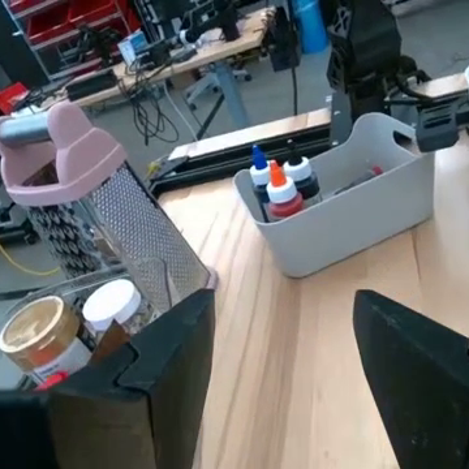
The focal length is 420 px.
The small grey bin @ (384, 206) sits toward which compass direction, west or east, if this photo was taken with the camera level and looking south? Return JSON.
=> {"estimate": "west"}
To nudge the grater @ (104, 227) with the gripper, which way should the gripper head, left or right, from the camera's view? Return JSON.
=> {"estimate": "left"}
